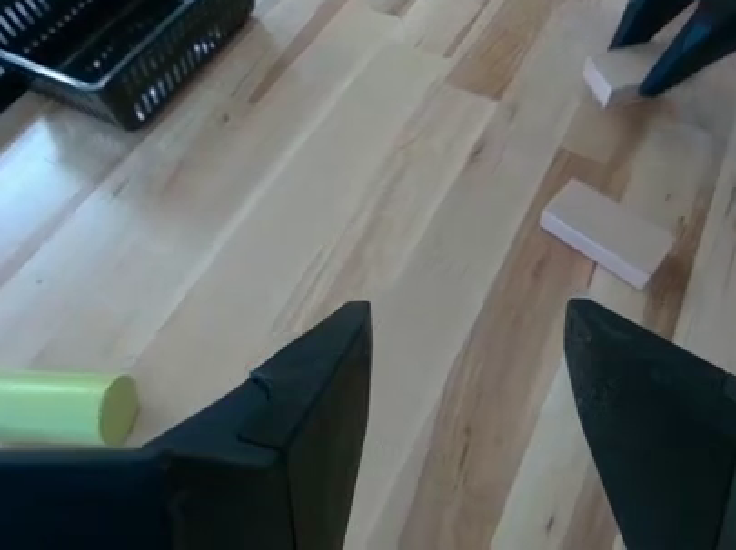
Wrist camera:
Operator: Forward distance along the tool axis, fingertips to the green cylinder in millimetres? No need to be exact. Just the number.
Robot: 103
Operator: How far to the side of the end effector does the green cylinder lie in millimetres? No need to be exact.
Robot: 165 left
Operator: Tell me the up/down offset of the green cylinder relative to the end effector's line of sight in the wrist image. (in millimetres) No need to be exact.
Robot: 96 down
